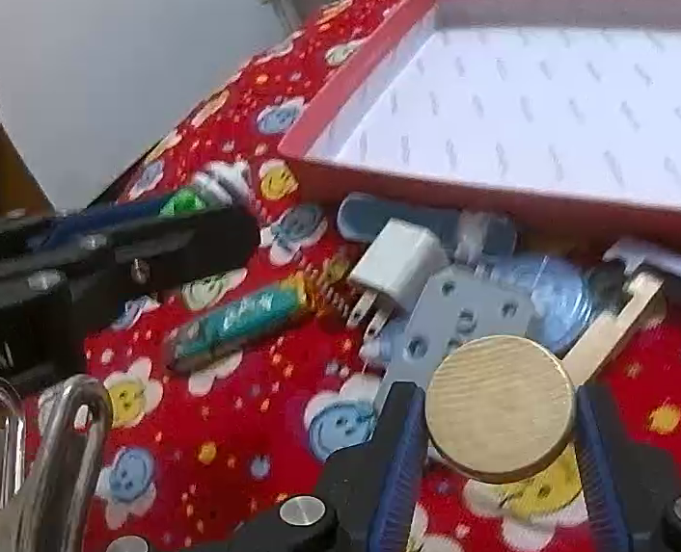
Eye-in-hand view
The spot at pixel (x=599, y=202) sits 18.6 cm from the camera.
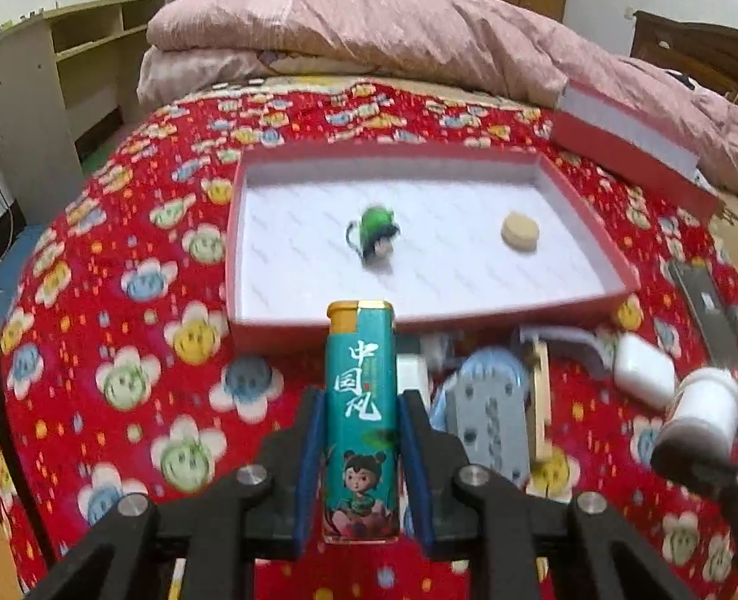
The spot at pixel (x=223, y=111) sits 47.1 cm from the camera.
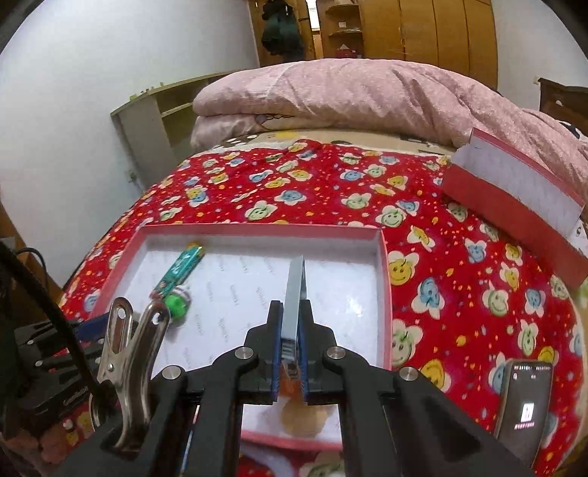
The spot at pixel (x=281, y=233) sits 22.1 cm from the camera.
